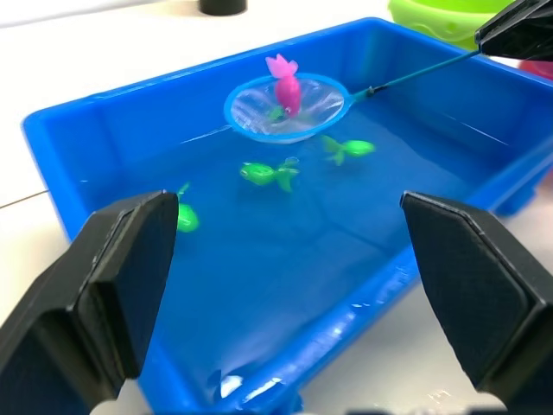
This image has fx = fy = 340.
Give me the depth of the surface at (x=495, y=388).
0.064 metres or so.
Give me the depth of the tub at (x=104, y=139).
0.224 metres or so.
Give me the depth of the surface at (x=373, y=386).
0.144 metres or so.
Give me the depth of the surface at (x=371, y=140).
0.269 metres or so.
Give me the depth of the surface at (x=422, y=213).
0.088 metres or so.
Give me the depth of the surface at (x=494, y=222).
0.070 metres or so.
